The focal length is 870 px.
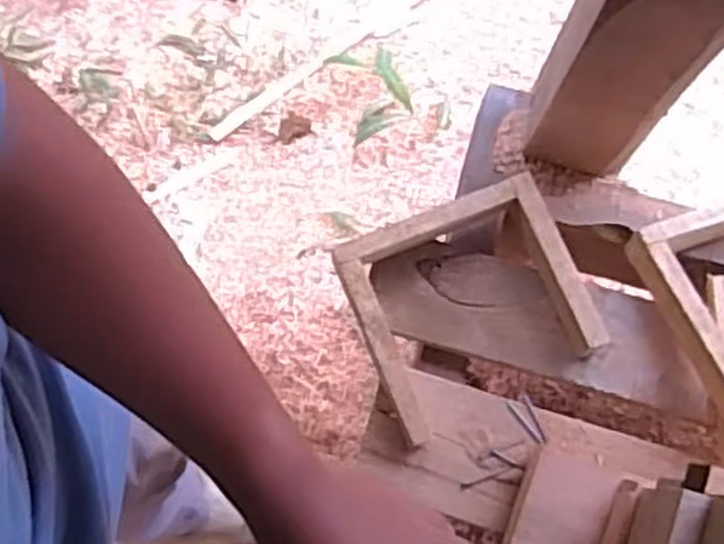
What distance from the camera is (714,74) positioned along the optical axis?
1.878 metres

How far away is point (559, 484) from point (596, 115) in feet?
0.813

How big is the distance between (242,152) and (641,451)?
122.6 cm

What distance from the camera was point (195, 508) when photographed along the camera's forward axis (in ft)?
4.029

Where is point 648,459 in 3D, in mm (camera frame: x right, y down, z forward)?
(202, 135, 617)

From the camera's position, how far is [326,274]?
55.70 inches

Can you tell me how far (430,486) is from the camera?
24.14 inches

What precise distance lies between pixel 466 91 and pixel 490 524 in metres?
1.230

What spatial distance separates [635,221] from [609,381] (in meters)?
0.126

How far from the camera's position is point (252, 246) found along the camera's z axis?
155.6cm

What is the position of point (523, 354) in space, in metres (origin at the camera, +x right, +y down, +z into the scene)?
(0.117, 0.062, 0.639)

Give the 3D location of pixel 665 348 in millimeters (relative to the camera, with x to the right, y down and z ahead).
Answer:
(216, 57, 632)

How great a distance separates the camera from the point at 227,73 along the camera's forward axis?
176.4 centimetres

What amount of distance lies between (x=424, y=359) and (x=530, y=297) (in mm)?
89

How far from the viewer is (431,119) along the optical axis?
5.314 feet

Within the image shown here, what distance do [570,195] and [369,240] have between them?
0.546ft

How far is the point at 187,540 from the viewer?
125.2 cm

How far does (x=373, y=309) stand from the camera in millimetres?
614
